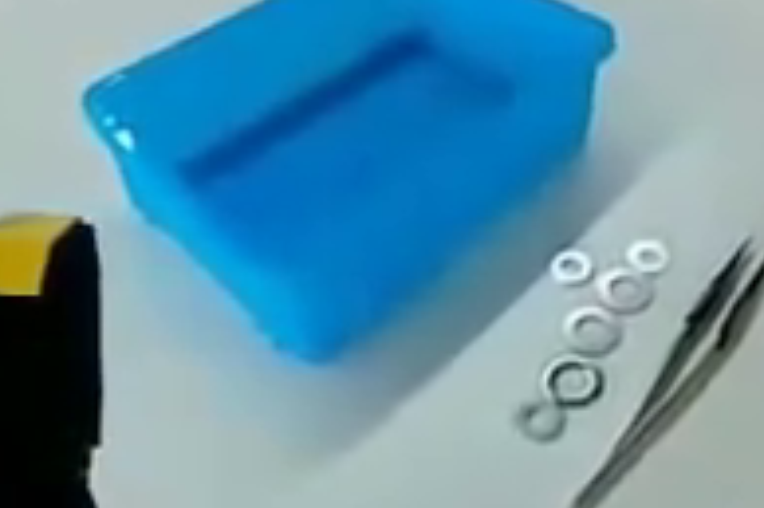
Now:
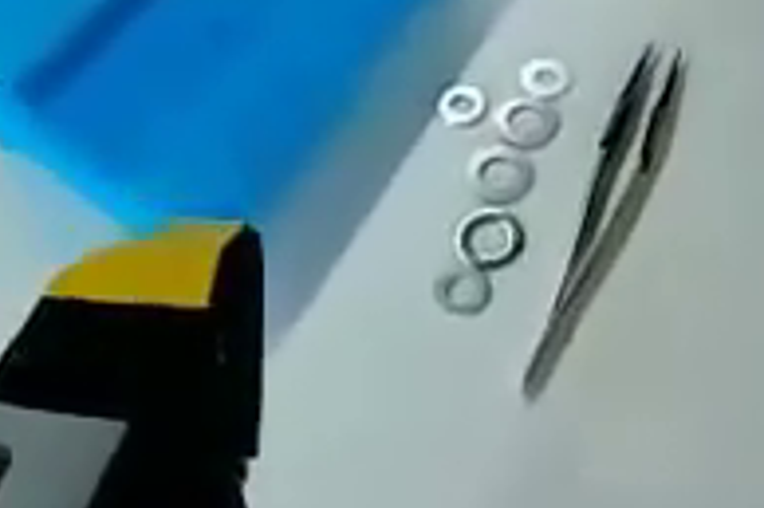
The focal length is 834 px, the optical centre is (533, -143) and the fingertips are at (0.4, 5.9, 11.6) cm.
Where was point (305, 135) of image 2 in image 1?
[426, 270]
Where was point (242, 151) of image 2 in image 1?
[370, 272]
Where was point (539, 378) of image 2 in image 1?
[591, 503]
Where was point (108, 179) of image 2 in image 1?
[245, 270]
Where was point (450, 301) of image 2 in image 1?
[528, 427]
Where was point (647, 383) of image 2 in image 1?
out of view
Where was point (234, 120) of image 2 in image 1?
[368, 244]
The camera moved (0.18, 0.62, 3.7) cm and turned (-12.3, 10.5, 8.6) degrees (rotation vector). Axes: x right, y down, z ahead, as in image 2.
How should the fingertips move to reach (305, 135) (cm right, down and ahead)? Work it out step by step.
Same point in image 1: (426, 270)
Lens distortion: too large to triangulate
Estimated depth ~ 23.1 cm
Right of the camera ~ -6.8 cm
Down from the camera ~ 8.3 cm
Offset = (right, down, depth) - fingertips = (-6.8, 8.3, 23.1) - (0.4, 5.9, 11.6) = (-7.2, 2.4, 11.5) cm
Is that point where the fingertips would close? no
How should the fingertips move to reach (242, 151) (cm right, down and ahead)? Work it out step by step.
Same point in image 1: (370, 272)
Lens distortion: too large to triangulate
Estimated depth ~ 20.0 cm
Right of the camera ~ -7.6 cm
Down from the camera ~ 7.7 cm
Offset = (right, down, depth) - fingertips = (-7.6, 7.7, 20.0) - (0.4, 5.9, 11.6) = (-8.0, 1.8, 8.4) cm
Is that point where the fingertips would close? no
